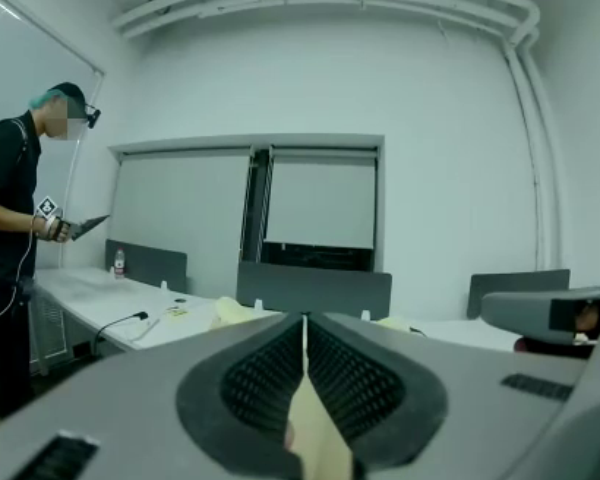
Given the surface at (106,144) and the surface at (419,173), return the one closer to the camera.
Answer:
surface at (419,173)
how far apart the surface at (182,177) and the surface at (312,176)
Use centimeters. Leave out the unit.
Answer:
95
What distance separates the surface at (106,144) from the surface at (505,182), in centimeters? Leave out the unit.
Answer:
297
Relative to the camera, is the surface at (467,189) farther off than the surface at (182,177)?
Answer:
no
